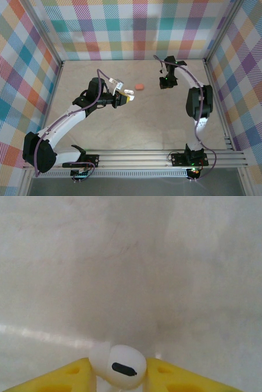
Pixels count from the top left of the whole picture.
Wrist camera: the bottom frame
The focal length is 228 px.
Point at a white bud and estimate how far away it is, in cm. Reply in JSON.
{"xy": [124, 366], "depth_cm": 8.0}
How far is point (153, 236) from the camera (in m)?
0.085
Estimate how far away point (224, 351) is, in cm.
10.2
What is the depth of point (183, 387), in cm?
7.0
